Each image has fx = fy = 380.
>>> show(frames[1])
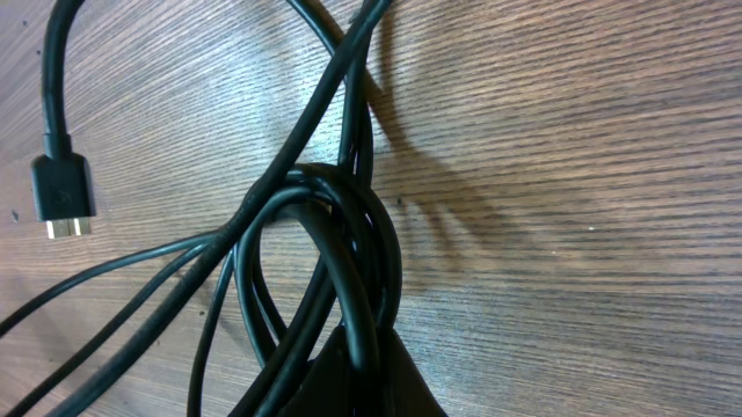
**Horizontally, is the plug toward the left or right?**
Left.

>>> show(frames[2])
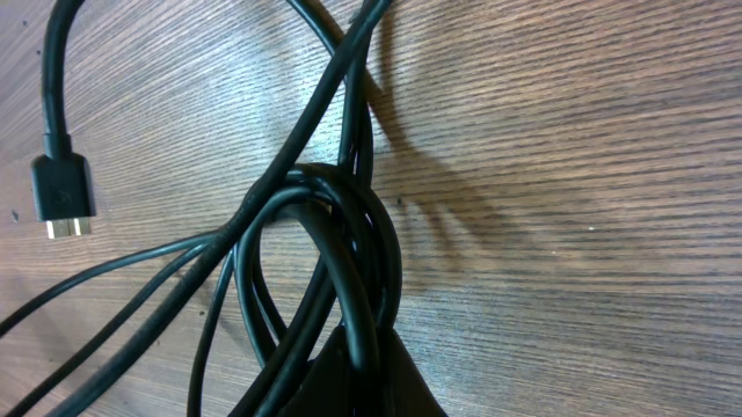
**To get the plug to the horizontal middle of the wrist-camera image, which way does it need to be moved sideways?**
Right.

